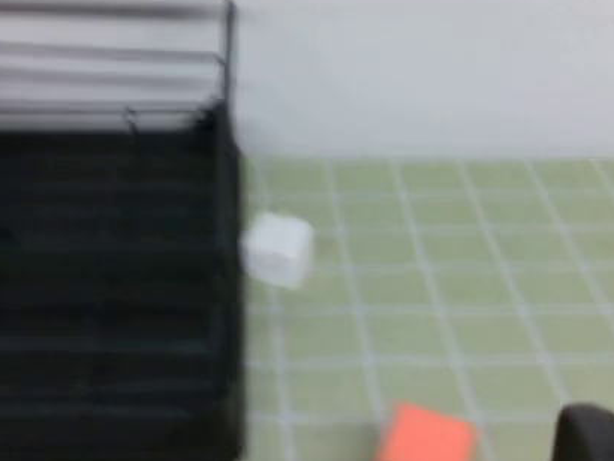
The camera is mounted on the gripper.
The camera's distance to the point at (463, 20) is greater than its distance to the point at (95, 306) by fifteen centimetres.
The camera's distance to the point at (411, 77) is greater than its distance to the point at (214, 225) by ten centimetres.
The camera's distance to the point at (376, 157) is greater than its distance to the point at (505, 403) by nineteen centimetres.
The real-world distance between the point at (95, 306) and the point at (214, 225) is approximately eleven centimetres.
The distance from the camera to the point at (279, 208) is sixty-four centimetres.
